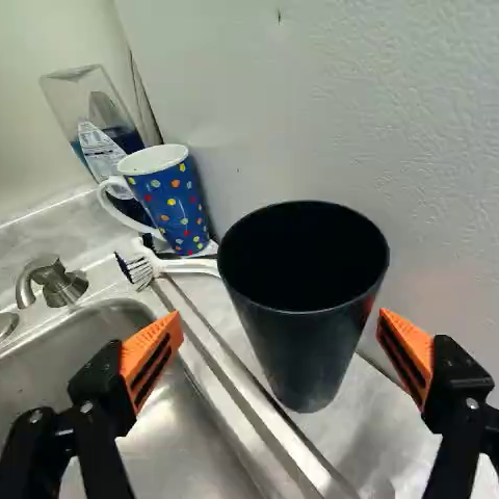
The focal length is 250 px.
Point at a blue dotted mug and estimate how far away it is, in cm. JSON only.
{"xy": [157, 174], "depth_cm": 29.0}
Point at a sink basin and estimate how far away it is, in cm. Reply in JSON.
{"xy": [176, 451], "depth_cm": 21.9}
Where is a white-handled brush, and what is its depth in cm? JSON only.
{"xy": [143, 265], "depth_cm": 32.8}
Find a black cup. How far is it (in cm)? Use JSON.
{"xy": [303, 264], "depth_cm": 18.9}
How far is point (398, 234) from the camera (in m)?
0.157
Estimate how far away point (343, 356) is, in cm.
14.7
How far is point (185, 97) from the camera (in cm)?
27.1
